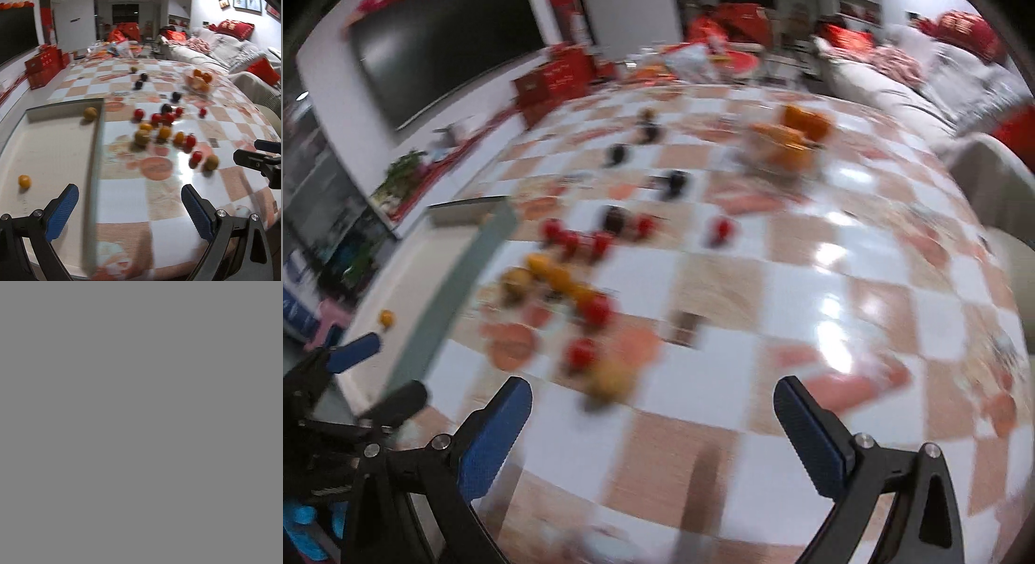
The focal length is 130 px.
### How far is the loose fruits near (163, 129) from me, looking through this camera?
Roughly 22.3 cm from the viewpoint.

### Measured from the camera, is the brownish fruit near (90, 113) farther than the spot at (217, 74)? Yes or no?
No

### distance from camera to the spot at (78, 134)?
Somewhere near 22.3 cm.

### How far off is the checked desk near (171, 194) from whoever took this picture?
Estimated at 16.6 cm.

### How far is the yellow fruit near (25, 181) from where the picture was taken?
13.1 cm from the camera.

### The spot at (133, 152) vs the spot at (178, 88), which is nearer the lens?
That would be the spot at (133, 152).

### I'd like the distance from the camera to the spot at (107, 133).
23.3 cm or so.

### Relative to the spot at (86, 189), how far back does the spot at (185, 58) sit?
Depth difference is 124.7 cm.

